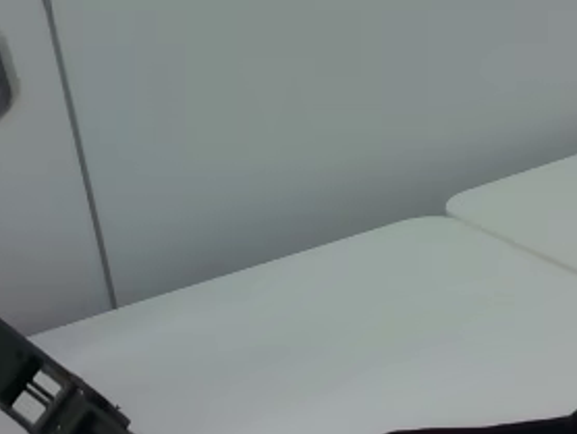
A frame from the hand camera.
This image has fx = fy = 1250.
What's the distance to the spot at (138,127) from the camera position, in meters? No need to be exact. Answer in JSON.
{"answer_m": 0.82}
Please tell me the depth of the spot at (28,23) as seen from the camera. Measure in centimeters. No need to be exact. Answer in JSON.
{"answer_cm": 78}
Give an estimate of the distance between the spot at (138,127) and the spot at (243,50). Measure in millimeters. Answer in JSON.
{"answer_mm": 87}
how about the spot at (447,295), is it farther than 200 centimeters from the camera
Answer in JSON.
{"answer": false}
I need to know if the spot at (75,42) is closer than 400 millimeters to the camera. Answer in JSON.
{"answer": false}
